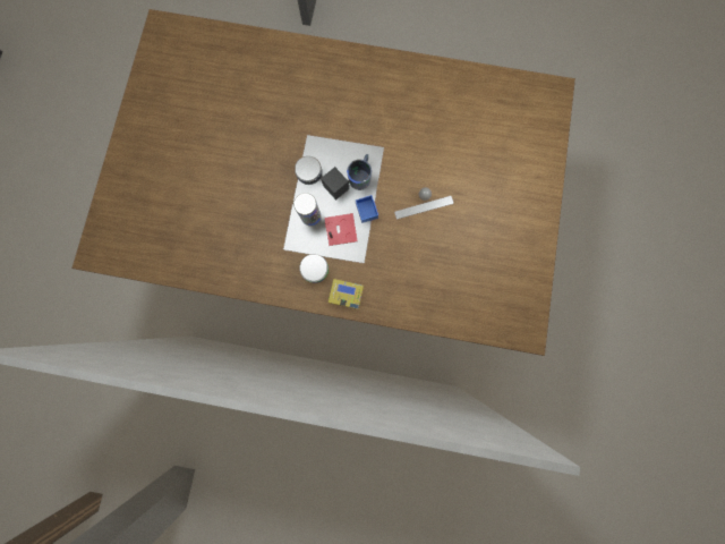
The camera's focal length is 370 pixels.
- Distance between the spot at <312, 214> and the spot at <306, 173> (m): 0.171
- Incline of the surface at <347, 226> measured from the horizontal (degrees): 3
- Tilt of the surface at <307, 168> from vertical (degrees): 90
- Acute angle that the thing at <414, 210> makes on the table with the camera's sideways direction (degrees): 16
